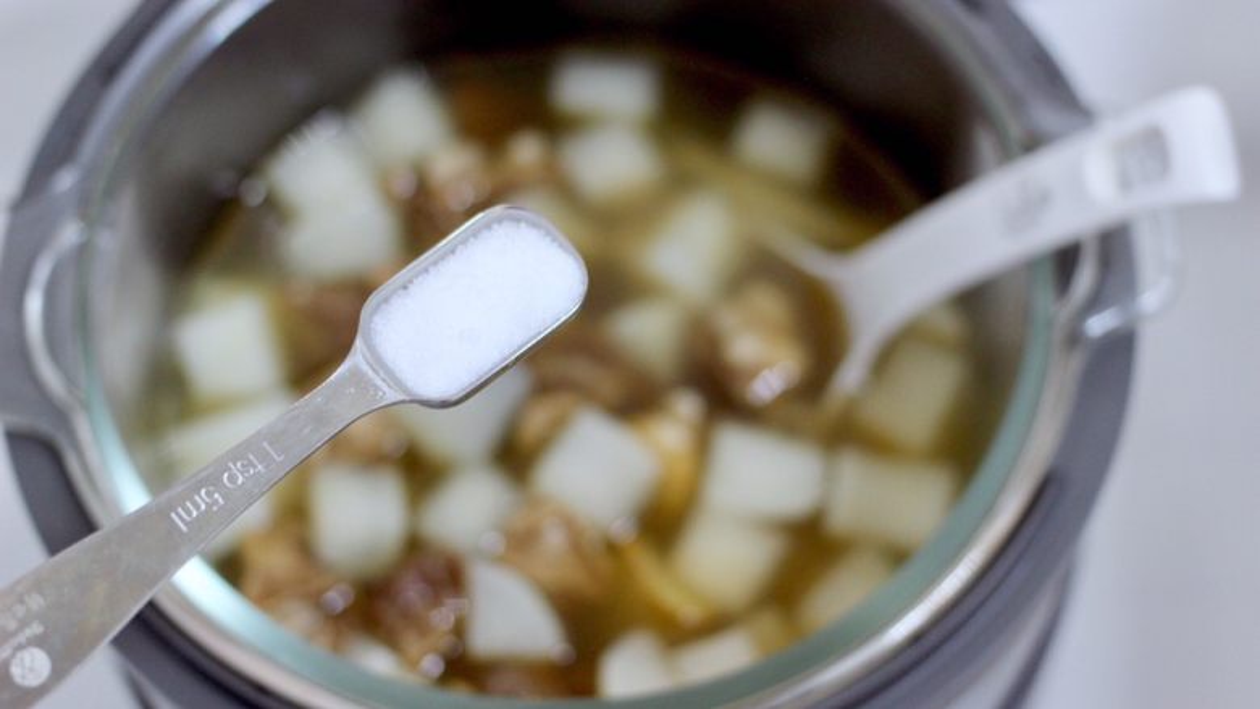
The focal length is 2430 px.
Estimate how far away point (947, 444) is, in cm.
54.6
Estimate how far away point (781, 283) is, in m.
0.582
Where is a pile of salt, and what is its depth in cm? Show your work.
Location: (474, 306)
Edges: (383, 369), (564, 241)
Size in pixels = sqrt((564 - 383)**2 + (369 - 241)**2) = 222 px
Physical size ~ 3.9 cm
Depth = focal length * physical size / size in pixels = 2430 * 3.9 / 222 = 42.7 cm
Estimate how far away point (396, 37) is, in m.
0.600
